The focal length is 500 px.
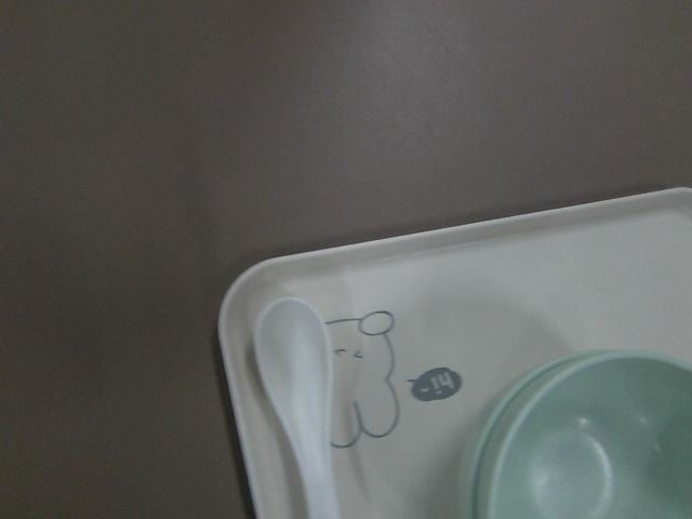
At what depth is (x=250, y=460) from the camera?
0.23 metres

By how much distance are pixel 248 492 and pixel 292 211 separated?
138 millimetres

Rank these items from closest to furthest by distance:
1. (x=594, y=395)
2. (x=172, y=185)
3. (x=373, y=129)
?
(x=594, y=395) → (x=172, y=185) → (x=373, y=129)

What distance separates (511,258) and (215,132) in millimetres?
173

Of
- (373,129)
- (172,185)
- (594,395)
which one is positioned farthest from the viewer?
(373,129)

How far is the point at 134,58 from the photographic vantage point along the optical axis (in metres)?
0.26

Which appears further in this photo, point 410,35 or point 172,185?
point 410,35

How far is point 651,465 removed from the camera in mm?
233

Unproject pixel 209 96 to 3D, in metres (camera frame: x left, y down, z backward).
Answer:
(0.073, -0.088, -0.266)

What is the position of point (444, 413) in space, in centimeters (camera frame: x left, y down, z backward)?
(-5.0, 7.7, -25.7)

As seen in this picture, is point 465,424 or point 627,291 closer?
point 465,424

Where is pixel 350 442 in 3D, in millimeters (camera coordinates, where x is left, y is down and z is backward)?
(-2, 88, -246)

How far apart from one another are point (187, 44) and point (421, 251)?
0.17 m

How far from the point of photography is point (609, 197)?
297 millimetres

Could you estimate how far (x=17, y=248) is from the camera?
0.24 m

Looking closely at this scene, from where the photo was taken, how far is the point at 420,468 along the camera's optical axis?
0.25m

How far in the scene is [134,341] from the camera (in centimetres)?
23.8

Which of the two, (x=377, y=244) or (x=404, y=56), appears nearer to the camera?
(x=377, y=244)

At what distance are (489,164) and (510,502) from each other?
0.575 feet

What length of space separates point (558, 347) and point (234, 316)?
174 mm

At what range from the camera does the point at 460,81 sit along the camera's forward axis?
0.963 feet

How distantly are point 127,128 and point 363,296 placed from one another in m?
0.15

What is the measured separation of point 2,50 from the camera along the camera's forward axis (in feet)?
0.82
